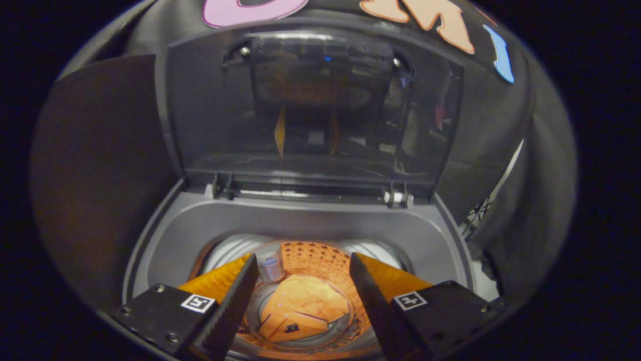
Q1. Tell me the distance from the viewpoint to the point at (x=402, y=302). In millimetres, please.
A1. approx. 63mm

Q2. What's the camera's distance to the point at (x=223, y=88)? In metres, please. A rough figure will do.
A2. approx. 0.15m

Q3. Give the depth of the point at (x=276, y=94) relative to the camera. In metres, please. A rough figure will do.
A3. approx. 0.16m

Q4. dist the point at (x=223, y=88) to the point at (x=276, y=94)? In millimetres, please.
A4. approx. 58mm

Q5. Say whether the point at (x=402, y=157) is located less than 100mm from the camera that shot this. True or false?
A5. false

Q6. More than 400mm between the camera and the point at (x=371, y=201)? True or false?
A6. false

